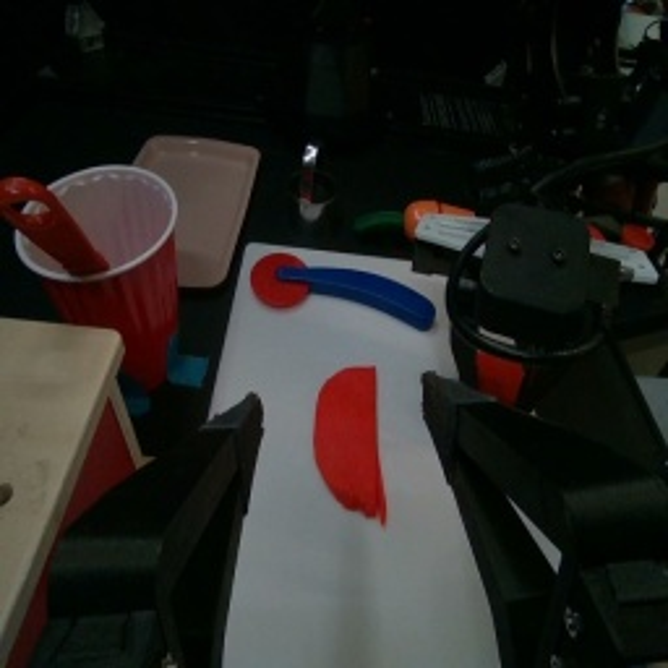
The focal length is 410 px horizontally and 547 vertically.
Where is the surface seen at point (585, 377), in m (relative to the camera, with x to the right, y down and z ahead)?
(0.242, 0.029, 0.392)

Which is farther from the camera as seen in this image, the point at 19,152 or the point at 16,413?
the point at 19,152

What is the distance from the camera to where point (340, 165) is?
0.55 metres

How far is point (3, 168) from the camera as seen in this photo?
0.49 m

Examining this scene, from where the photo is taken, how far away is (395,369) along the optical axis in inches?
14.41

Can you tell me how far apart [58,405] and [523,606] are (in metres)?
0.20

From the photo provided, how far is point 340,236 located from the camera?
18.39 inches

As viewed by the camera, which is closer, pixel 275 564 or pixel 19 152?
pixel 275 564

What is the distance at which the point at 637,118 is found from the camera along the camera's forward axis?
0.65m

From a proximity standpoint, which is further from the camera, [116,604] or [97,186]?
[97,186]

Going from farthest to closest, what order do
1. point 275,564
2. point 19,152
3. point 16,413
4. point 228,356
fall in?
point 19,152 → point 228,356 → point 275,564 → point 16,413

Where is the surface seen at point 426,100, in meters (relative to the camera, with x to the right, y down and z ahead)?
(0.160, -0.312, 0.714)

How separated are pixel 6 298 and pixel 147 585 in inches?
16.49

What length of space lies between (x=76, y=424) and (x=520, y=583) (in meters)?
0.18

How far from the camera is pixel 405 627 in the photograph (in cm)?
25.5

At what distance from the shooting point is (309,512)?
0.29m

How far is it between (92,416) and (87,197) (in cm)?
16.8

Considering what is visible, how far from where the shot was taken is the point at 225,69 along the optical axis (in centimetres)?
67.6

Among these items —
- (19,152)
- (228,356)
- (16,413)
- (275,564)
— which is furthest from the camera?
(19,152)

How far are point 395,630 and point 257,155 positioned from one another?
438 millimetres

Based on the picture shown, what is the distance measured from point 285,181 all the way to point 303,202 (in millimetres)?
83

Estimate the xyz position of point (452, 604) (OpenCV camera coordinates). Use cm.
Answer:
(7.6, 13.1, 26.5)

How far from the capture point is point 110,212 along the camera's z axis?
0.31 m
